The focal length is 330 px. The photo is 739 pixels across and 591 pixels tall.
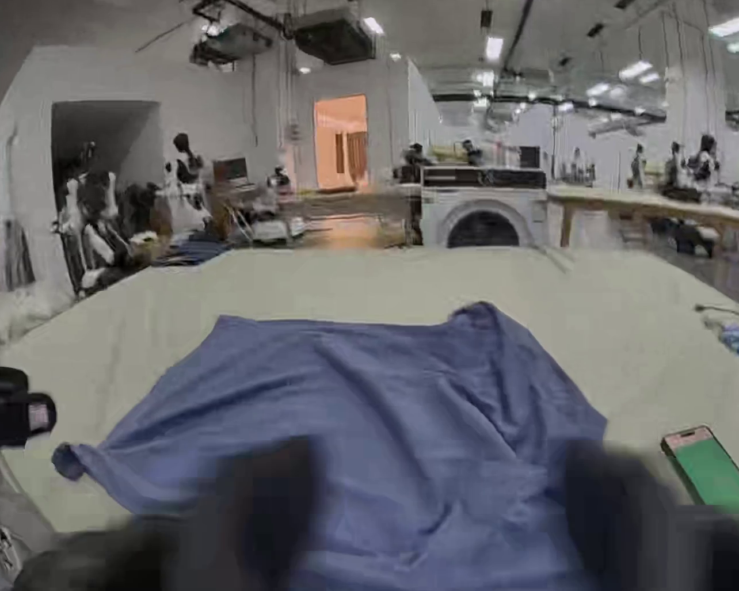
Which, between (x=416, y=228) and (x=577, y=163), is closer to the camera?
(x=416, y=228)

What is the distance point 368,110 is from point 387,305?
6.289 m

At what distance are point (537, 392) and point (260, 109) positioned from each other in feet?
22.379

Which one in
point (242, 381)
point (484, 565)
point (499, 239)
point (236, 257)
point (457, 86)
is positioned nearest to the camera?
point (484, 565)

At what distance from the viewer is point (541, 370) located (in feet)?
1.221

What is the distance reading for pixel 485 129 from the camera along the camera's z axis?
653.6 cm

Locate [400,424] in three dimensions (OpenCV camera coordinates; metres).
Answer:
(0.029, 0.138, 0.331)

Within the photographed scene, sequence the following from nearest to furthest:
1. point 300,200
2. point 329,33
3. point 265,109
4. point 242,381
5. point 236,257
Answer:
point 242,381
point 236,257
point 300,200
point 329,33
point 265,109

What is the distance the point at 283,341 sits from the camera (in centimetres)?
53.7

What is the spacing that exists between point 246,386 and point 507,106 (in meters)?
7.946

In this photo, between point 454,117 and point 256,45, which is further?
point 454,117

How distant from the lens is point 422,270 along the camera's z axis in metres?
0.875

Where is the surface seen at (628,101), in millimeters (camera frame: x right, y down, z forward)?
(5725, -4631, 5006)

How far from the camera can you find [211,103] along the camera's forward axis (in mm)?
4796

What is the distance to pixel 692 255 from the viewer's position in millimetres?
2581

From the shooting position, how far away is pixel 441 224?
1.477m

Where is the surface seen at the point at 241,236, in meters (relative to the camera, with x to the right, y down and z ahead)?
(-1.958, -0.872, 4.727)

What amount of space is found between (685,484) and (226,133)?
6.663 m

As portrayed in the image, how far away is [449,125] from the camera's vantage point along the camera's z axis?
668.9cm

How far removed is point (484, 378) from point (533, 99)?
7.966 meters

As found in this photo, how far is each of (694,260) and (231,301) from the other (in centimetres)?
438.2

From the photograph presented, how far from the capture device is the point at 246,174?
5619 mm

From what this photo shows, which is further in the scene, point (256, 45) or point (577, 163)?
point (577, 163)
